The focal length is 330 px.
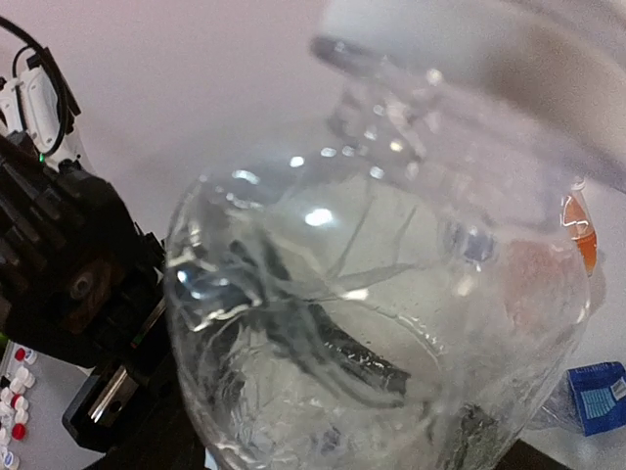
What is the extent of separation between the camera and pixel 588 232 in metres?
0.229

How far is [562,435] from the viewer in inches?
8.64

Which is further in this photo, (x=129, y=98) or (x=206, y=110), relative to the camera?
(x=206, y=110)

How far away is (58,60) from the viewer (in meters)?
0.454

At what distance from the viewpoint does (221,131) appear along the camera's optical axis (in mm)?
677

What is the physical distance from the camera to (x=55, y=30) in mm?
423

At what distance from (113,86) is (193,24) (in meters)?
0.199

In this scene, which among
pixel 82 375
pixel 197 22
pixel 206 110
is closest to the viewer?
pixel 82 375

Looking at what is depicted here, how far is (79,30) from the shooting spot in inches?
17.63

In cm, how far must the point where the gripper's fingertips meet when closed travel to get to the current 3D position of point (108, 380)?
7.8

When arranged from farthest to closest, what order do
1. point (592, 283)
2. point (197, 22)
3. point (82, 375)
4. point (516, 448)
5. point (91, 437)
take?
point (197, 22), point (82, 375), point (592, 283), point (91, 437), point (516, 448)

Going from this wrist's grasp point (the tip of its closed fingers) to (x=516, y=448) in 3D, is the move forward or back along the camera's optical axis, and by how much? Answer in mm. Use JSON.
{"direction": "back", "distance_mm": 40}

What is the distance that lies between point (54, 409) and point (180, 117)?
615 millimetres

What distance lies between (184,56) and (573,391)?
79.6cm

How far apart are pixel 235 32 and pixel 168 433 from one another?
68.8 cm

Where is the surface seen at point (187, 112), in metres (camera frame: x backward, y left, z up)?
(-0.625, 0.263, 0.251)

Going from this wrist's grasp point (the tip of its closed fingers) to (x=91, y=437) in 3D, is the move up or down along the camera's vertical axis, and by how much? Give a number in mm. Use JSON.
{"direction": "down", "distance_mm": 22}

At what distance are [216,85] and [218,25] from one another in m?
0.127

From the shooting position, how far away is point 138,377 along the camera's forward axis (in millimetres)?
98

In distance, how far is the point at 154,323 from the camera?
11.2 cm

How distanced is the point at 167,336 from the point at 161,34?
0.645 metres

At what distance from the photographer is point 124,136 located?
591 mm

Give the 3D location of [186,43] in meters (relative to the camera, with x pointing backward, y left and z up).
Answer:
(-0.555, 0.255, 0.377)

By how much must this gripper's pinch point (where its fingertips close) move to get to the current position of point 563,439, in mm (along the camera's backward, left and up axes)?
(-123, -239, -145)

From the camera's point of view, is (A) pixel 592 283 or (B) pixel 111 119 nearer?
(A) pixel 592 283

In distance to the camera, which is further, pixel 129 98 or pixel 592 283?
pixel 129 98

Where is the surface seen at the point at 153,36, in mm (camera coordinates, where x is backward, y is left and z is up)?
(-521, 315, 384)
